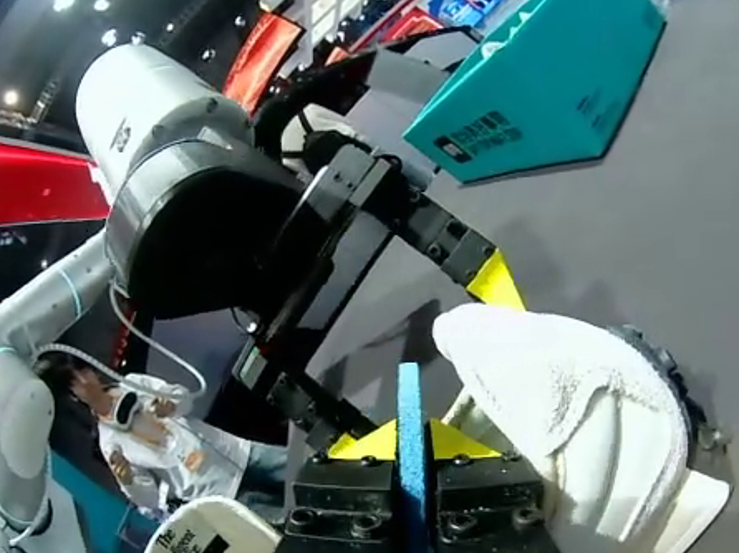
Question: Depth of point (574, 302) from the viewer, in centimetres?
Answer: 21.0

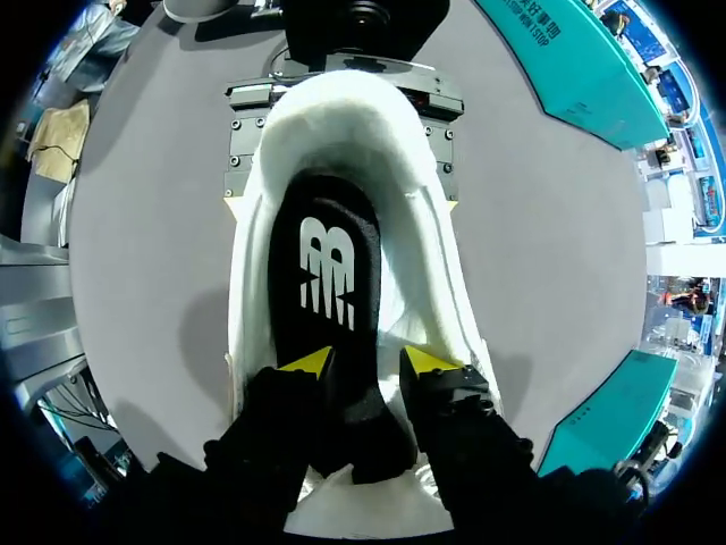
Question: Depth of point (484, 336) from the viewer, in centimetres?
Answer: 17.5

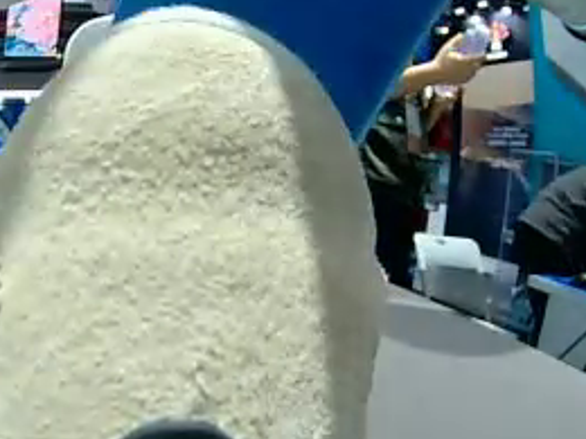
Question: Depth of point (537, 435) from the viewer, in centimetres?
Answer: 21.3

